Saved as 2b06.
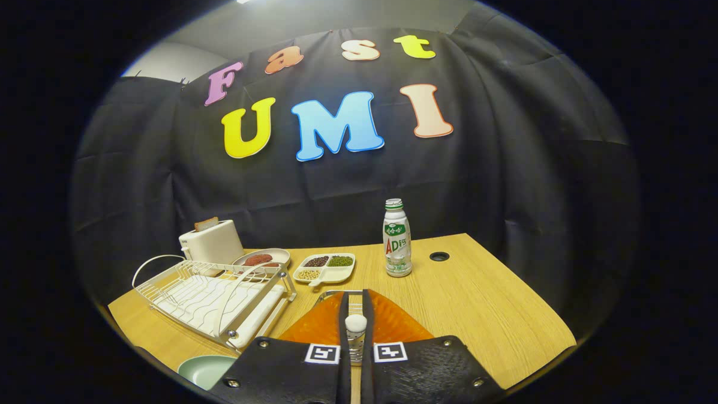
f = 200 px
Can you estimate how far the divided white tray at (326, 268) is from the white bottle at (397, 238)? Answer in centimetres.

20.8 cm

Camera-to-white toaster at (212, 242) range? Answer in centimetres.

46.5 cm

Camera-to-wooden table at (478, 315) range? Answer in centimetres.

22.9 cm

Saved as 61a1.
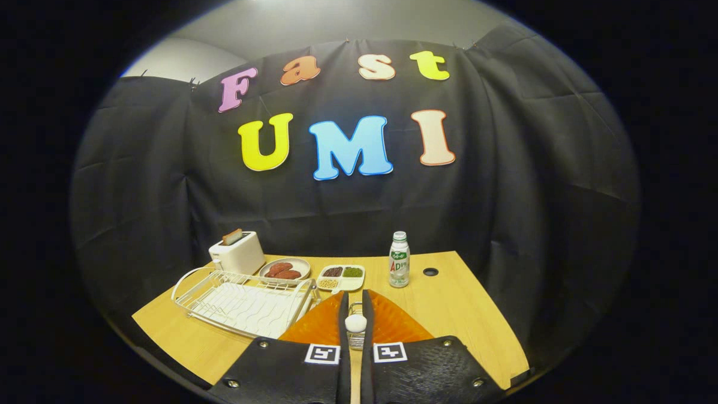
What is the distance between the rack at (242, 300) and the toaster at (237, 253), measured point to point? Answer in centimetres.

19.0 cm

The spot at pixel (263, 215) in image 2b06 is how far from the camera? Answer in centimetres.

73.7 cm

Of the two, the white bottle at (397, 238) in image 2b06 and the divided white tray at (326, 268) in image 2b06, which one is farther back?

The divided white tray

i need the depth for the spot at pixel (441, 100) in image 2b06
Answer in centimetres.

65.4 cm

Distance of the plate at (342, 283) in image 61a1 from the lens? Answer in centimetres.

56.4 cm

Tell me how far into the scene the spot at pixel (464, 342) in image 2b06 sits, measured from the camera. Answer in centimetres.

17.8 cm

